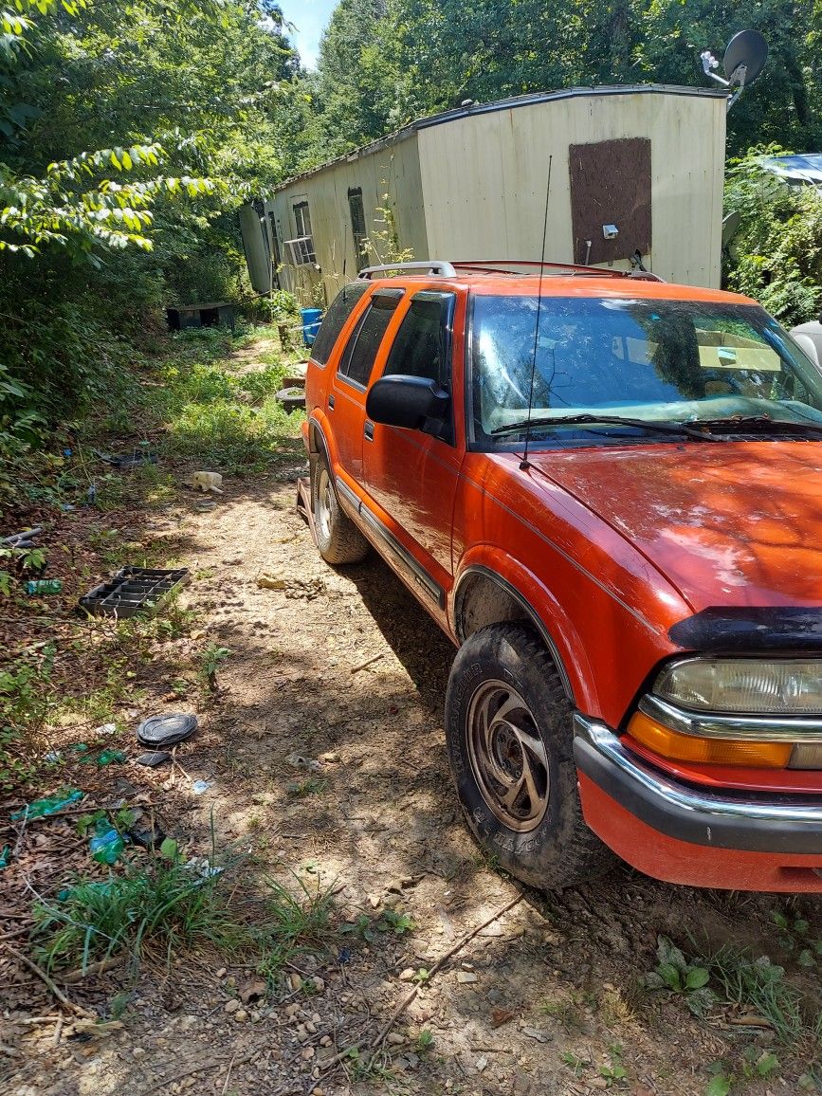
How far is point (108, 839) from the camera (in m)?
2.809
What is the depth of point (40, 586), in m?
4.992
